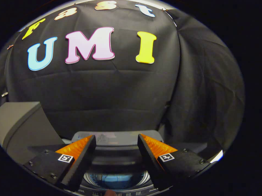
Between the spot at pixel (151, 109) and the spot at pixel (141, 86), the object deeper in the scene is the spot at pixel (151, 109).
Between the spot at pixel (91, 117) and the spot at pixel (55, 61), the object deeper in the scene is the spot at pixel (91, 117).
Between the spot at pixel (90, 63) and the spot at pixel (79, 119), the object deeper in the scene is the spot at pixel (79, 119).
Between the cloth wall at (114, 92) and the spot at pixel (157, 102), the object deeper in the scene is the spot at pixel (157, 102).
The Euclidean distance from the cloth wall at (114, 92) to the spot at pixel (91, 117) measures 30.8 cm.
